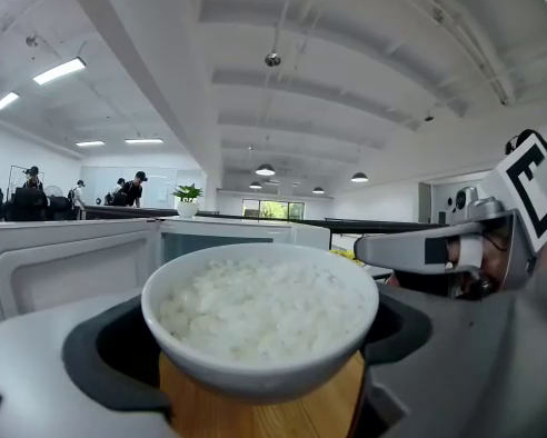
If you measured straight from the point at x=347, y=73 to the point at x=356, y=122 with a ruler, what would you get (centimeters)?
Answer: about 162.1 cm
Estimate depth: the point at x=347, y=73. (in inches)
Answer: about 92.6 in
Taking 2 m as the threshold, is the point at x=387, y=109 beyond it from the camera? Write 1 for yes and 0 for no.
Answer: 1
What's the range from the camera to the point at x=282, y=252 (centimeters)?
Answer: about 11.5 cm
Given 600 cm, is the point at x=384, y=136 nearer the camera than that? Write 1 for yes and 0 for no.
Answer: 1
